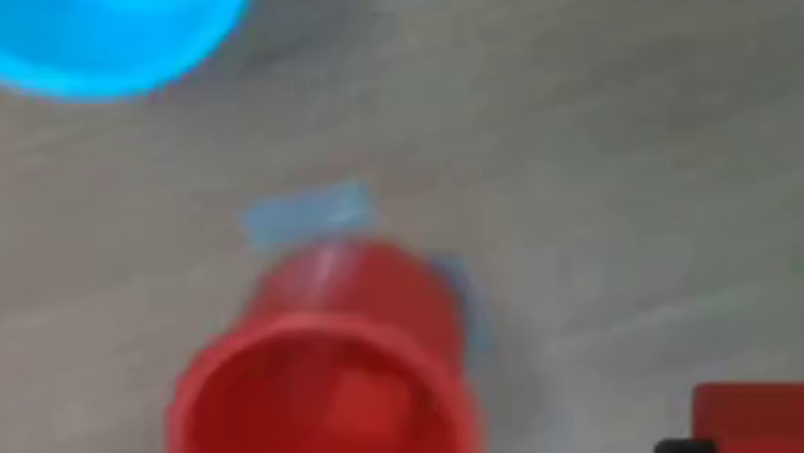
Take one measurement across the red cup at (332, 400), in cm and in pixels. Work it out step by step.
True span ≈ 8.8 cm
Edges: (173, 400), (474, 400)
Span in pixels = 474 - 173 = 301 px
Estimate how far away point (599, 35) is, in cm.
39.5
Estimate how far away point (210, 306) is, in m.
0.425
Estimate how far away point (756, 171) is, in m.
0.413
